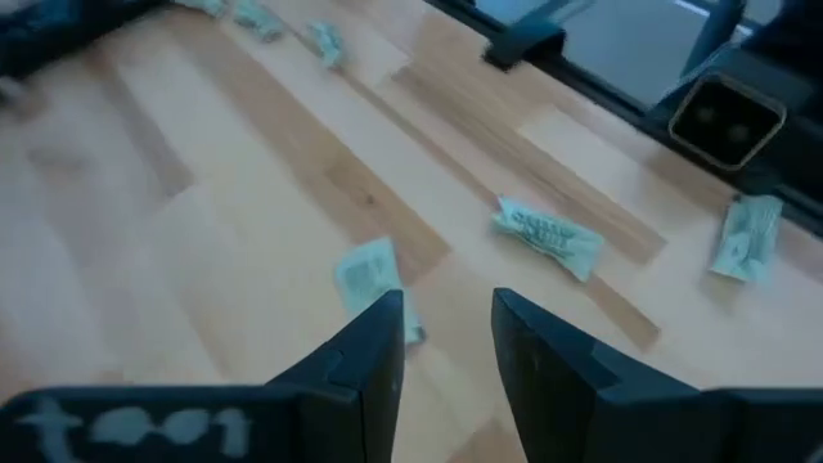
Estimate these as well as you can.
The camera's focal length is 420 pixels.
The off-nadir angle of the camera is 31°.
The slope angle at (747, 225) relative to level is 23°.
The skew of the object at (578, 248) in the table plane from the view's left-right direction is 30°.
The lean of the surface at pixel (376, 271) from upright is 87°.
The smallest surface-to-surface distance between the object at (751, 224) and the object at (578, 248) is 5 centimeters.
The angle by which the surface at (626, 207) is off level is 0°.
